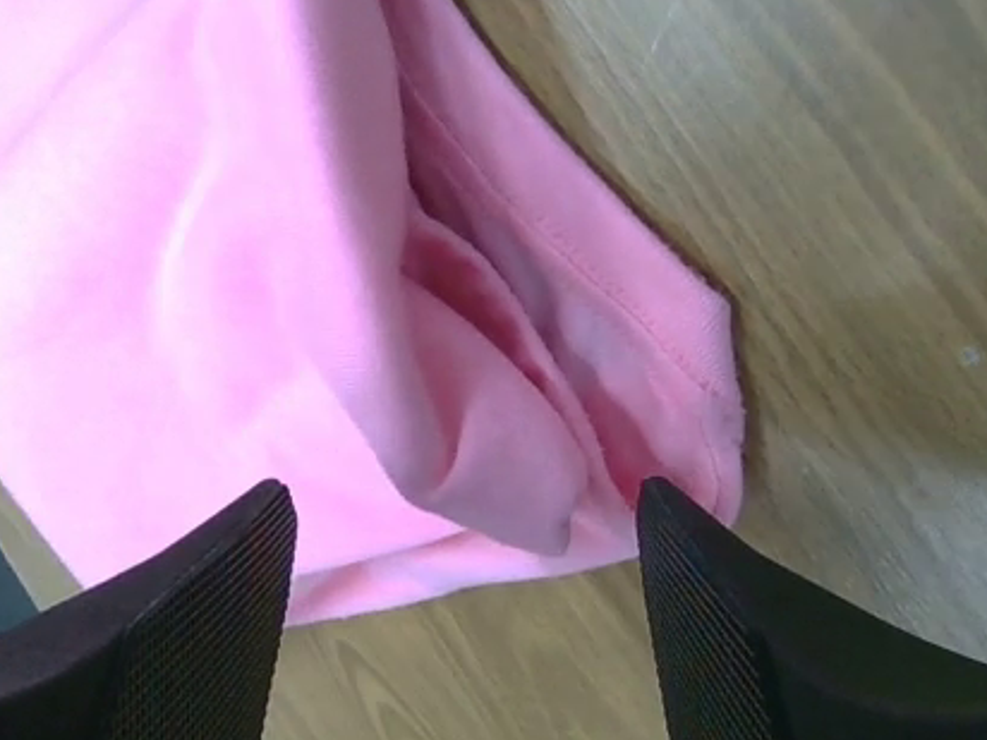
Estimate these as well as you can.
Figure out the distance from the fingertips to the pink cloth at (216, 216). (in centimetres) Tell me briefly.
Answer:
Distance from the claw tips to the pink cloth at (216, 216) is estimated at 7.7 centimetres.
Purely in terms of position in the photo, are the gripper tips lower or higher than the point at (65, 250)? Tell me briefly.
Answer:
The gripper tips are lower in the photo.
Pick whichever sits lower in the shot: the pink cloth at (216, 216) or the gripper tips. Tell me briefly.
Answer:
The gripper tips are lower in the shot.
